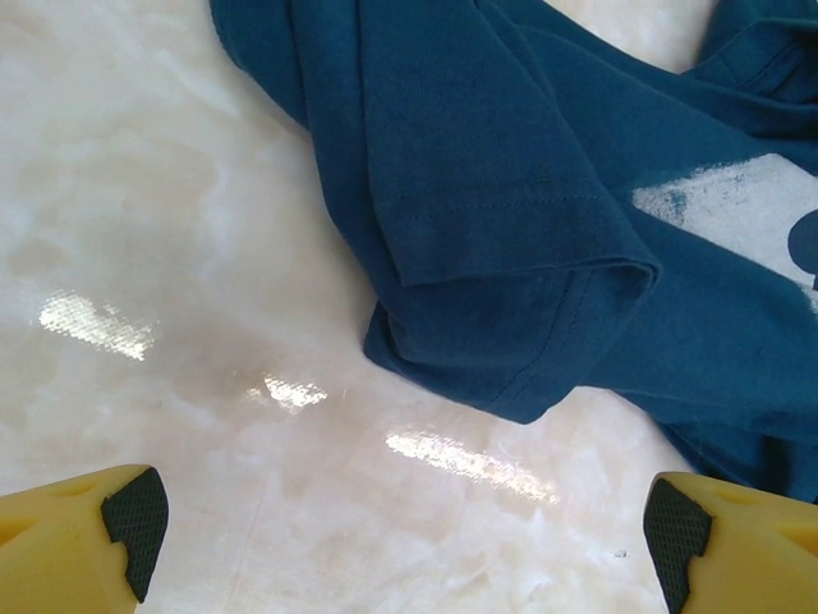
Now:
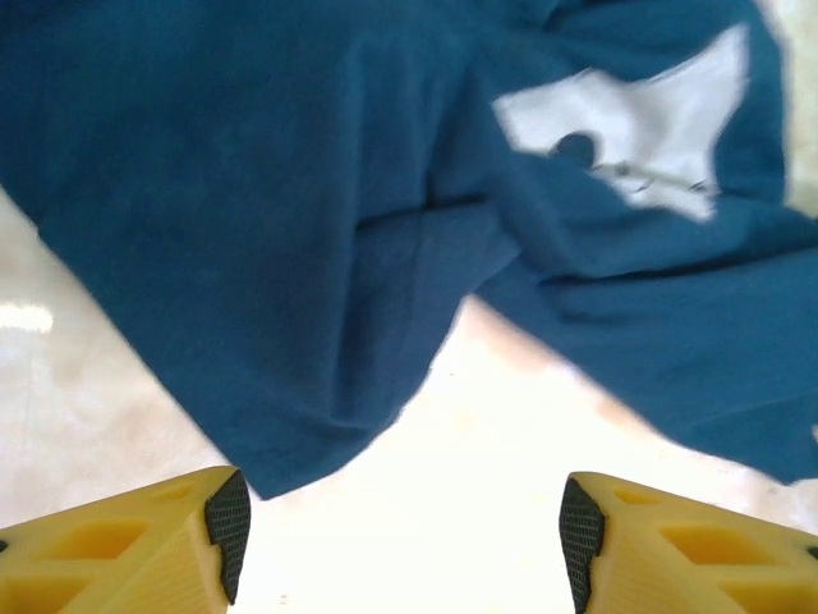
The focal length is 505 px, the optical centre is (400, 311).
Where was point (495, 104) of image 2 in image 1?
moved
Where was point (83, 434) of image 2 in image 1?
[291, 548]
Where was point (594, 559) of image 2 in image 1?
on the gripper
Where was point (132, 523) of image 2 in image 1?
on the gripper
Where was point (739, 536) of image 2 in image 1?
on the gripper
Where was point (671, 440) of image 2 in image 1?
out of view
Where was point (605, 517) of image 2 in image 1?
on the gripper
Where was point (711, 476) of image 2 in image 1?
out of view
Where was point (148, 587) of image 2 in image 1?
on the gripper
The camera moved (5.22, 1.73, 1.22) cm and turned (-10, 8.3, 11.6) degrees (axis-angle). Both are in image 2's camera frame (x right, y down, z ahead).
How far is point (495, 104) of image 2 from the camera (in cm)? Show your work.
Match in image 1: it moved, so can't triangulate
Depth by eye: about 17.9 cm
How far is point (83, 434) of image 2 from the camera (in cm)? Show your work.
Match in image 1: (291, 548)
Lens distortion: small
With the camera's turn undone = (291, 548) rotated by (10, -8.3, -11.6) degrees = (263, 477)
Parallax in x = 263 - 83 = 180 px
Pixels from centre = 263 - 400 = -137 px
Depth = (focal length * move right - pixels from centre * move ahead) / parallax = (505 * 5.22 - (-137) * 1.22) / 180 = (2636.1 - (-167.14)) / 180 = 2803.24 / 180 = 15.6 cm
